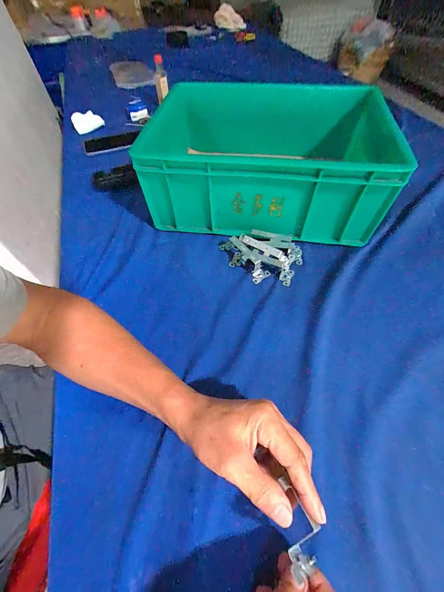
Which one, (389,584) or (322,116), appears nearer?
(389,584)

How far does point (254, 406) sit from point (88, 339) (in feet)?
0.645

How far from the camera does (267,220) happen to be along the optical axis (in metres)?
0.445

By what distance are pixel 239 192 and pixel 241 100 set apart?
0.724 ft

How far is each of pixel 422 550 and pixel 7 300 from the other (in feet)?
1.491

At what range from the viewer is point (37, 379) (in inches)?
15.99

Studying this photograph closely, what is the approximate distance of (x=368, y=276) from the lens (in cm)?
41.0

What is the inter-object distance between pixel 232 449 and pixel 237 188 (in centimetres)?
34.6

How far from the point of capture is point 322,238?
1.457ft

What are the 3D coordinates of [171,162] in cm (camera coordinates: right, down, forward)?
(-7.1, -19.0, 35.7)

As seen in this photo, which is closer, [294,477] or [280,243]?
[294,477]

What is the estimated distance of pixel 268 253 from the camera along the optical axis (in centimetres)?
40.5

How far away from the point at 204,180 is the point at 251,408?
0.322 meters

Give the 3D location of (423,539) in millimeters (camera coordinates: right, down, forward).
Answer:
(190, 229, 237)

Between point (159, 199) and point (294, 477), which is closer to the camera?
point (294, 477)

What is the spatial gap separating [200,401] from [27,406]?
307 mm

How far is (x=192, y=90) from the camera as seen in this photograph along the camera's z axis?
45.8 cm

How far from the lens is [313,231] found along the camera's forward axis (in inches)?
17.20

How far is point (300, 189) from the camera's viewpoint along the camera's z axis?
1.242 feet

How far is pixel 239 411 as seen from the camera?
230 millimetres

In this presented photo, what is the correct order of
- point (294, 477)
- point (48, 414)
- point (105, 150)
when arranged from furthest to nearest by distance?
point (105, 150)
point (48, 414)
point (294, 477)

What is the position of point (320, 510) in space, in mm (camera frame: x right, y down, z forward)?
(78, 170, 200)

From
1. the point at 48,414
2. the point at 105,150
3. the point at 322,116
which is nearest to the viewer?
the point at 48,414
